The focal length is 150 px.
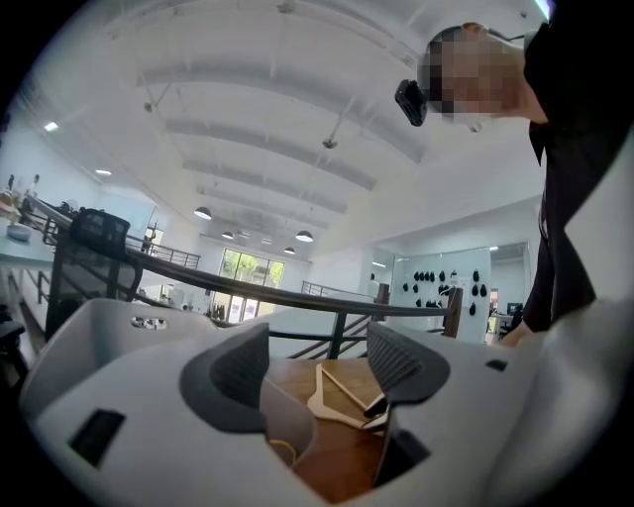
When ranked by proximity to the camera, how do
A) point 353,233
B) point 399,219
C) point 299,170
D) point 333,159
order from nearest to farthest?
1. point 399,219
2. point 333,159
3. point 299,170
4. point 353,233

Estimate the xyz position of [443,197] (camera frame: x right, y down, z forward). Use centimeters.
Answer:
(184.4, -78.2, 172.8)

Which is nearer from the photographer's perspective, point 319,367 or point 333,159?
point 319,367

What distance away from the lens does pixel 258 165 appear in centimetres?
345.8

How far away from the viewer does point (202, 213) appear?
329.1 cm

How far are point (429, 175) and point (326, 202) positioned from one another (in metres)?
3.07

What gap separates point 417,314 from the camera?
41.55 inches

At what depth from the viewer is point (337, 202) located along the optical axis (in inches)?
180.99

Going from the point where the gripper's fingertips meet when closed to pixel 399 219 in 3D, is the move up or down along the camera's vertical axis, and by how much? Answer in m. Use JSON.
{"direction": "up", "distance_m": 0.646}

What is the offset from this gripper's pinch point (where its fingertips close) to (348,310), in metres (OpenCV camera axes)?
(0.174, 0.298, 0.722)

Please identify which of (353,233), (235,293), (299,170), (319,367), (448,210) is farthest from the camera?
(353,233)

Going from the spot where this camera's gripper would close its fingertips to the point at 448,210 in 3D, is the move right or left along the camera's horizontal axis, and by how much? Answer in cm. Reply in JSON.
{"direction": "right", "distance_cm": 181.3}

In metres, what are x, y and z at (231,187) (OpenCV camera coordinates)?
(-2.823, -2.086, 4.299)

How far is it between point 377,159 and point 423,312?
2860mm

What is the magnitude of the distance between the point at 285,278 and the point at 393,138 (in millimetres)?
5754

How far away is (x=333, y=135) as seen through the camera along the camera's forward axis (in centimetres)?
171.6

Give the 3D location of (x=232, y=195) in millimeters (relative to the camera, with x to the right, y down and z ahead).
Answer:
(-2994, -1959, 4678)

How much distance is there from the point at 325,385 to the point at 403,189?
3.19m

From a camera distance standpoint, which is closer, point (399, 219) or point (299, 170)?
point (399, 219)

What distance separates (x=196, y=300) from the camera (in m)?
5.75

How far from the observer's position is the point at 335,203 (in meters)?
4.67

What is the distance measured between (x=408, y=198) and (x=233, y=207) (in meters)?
5.79

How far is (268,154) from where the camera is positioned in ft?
9.94

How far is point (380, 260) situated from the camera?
435.3 cm

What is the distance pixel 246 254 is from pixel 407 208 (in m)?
5.83

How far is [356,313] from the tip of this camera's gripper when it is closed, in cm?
85.1
